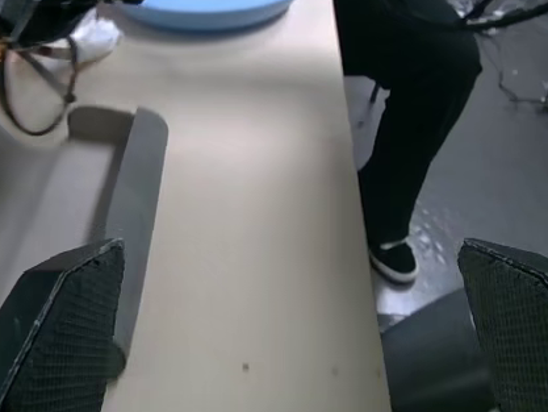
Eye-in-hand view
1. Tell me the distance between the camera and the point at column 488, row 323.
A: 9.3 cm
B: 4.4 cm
A
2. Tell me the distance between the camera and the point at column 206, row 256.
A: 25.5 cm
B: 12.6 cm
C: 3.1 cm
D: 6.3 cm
A
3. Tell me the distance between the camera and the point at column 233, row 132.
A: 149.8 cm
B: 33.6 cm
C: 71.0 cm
B
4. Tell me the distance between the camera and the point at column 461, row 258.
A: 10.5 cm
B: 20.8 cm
A
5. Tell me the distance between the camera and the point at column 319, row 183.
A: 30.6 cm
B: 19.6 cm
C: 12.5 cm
A
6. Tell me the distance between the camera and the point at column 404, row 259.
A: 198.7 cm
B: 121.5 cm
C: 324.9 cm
B
